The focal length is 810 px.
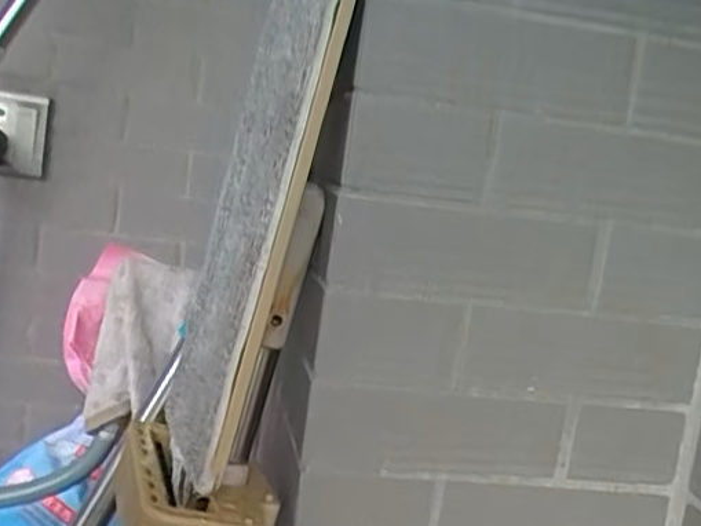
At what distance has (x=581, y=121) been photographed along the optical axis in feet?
1.40

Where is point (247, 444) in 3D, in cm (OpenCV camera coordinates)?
(-6.0, 10.4, 46.6)

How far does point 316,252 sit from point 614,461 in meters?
0.21

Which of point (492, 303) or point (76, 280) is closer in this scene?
point (492, 303)

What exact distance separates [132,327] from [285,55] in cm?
25.5

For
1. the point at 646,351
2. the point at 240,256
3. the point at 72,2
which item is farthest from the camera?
the point at 72,2

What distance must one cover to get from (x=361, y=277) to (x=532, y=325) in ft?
0.32

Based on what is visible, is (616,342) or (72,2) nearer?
(616,342)

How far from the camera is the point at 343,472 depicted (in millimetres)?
438

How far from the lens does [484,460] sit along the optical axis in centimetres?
45.2

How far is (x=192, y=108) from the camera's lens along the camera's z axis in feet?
2.65

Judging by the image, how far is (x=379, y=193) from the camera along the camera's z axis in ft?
1.35

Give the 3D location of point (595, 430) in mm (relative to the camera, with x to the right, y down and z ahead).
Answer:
(138, 94, 461)

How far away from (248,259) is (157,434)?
0.16 metres

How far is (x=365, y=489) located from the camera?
44.2cm

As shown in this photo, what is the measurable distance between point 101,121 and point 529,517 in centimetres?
56.5

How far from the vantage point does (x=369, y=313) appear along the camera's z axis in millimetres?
423

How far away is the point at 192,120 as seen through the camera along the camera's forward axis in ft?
2.66

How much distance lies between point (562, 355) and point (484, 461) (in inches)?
2.87

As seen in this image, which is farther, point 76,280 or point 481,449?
point 76,280

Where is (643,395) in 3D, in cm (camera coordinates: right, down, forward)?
(16.5, 7.5, 46.0)

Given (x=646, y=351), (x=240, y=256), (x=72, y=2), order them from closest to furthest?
(x=240, y=256), (x=646, y=351), (x=72, y=2)

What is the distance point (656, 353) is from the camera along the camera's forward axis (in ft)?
1.50
